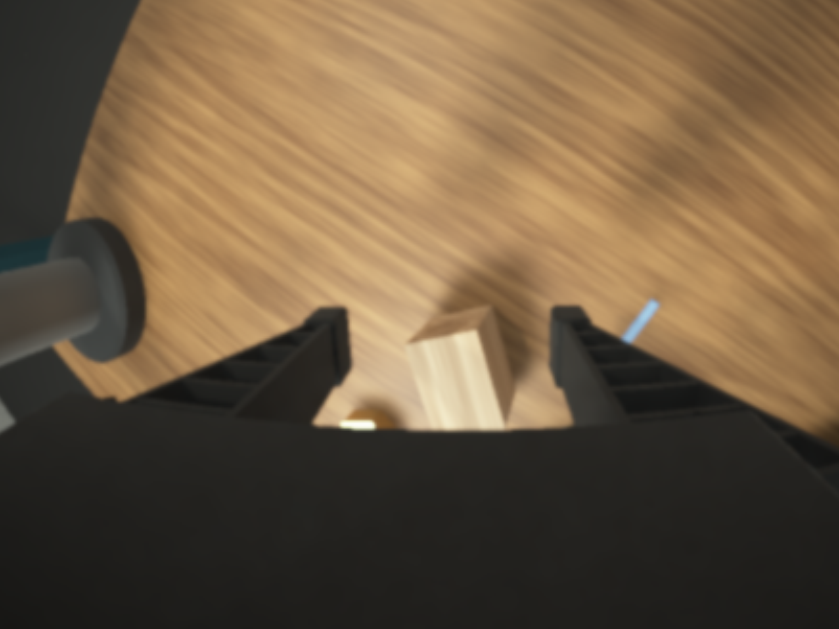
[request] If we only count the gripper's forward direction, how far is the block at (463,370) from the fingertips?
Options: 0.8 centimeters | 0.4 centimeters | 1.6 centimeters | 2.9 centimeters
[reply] 2.9 centimeters
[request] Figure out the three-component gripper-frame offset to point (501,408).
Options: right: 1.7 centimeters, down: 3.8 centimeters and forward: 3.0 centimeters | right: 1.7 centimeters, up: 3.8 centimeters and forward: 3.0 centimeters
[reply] right: 1.7 centimeters, down: 3.8 centimeters and forward: 3.0 centimeters
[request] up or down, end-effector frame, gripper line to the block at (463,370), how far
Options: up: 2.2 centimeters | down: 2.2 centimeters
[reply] down: 2.2 centimeters
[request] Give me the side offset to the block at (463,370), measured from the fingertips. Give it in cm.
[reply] Right: 0.3 centimeters
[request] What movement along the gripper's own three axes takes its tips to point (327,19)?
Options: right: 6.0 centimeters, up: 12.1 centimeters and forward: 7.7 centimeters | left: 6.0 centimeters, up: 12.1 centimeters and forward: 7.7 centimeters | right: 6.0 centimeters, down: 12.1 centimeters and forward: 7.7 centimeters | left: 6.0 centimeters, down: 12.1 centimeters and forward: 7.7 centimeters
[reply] left: 6.0 centimeters, up: 12.1 centimeters and forward: 7.7 centimeters
